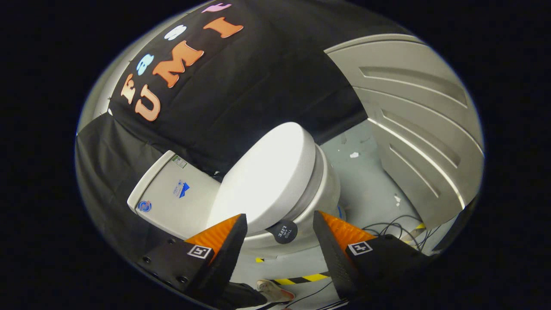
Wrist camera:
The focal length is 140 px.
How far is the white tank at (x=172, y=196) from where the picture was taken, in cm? About 38.5 cm
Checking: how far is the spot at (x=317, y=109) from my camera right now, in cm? About 102.3 cm
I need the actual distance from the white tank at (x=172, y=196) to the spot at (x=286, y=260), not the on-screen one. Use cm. About 61.2 cm
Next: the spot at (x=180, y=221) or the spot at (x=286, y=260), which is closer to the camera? The spot at (x=180, y=221)
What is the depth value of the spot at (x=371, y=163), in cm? About 66.0 cm
